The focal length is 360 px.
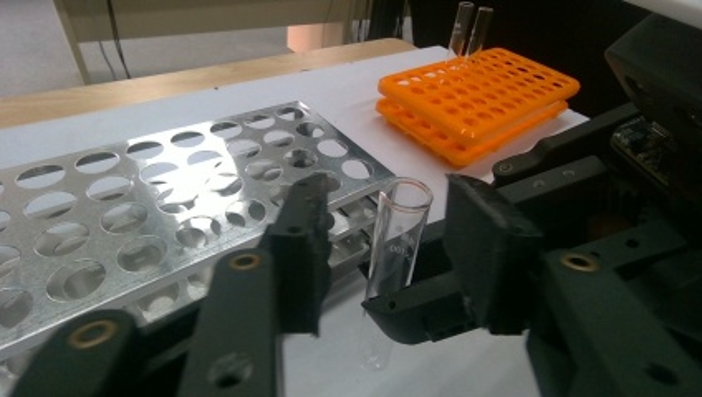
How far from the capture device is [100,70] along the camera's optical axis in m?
1.333

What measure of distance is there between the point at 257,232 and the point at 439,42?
4.554 feet

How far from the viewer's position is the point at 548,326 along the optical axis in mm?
69

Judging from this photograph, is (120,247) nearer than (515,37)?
Yes

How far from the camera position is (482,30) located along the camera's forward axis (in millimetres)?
377

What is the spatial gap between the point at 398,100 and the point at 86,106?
32.9 centimetres

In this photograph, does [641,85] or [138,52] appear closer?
[641,85]

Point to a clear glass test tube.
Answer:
(399, 237)

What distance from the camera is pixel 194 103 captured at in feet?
1.233

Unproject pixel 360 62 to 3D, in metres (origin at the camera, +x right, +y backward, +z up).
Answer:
(0.013, -0.517, 0.197)

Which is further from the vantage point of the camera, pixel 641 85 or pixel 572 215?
pixel 572 215

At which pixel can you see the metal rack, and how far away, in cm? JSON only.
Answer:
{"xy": [166, 191], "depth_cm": 17.5}

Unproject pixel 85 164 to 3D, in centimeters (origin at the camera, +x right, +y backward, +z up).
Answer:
(-13.5, -18.2, 1.7)

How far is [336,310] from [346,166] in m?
0.089

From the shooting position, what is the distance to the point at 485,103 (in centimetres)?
35.9

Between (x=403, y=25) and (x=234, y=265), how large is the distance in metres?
1.584

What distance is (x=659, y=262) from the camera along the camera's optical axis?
0.310ft

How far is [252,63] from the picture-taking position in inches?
20.24

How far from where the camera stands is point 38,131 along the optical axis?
0.310 metres
